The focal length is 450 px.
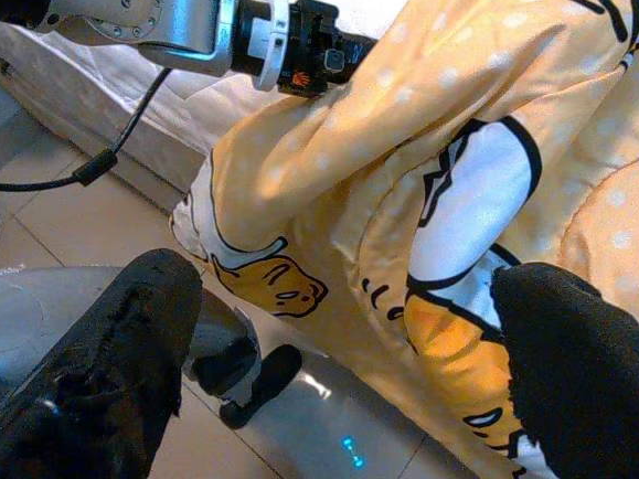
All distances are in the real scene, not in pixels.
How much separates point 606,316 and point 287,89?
0.263 meters

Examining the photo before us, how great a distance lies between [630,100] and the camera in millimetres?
276

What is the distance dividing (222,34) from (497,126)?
0.168 metres

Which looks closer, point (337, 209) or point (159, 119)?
point (337, 209)

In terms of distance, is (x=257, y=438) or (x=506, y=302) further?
(x=257, y=438)

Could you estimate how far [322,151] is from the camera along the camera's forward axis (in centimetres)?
31.6

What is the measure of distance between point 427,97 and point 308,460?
685 mm

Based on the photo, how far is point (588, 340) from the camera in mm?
71

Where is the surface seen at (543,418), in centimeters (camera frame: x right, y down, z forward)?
(4.2, 3.4, 8.4)

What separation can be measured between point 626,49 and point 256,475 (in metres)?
0.783

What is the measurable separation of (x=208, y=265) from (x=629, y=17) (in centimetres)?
41.2

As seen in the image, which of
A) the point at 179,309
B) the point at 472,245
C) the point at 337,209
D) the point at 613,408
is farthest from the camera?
the point at 337,209

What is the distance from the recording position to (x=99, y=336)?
6.6 cm

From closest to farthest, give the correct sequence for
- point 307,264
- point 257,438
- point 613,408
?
1. point 613,408
2. point 307,264
3. point 257,438

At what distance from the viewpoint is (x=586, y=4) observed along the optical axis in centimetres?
23.6

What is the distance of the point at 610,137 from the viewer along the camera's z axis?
0.891ft

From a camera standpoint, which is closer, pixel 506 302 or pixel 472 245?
pixel 506 302

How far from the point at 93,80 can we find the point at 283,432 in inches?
24.85

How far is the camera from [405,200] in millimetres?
309

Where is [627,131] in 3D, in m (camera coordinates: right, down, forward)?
(0.186, -0.065, 0.271)

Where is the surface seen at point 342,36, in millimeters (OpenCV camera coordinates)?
(15, -130, 284)

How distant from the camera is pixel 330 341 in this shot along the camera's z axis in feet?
1.762

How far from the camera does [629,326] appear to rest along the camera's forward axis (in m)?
0.071
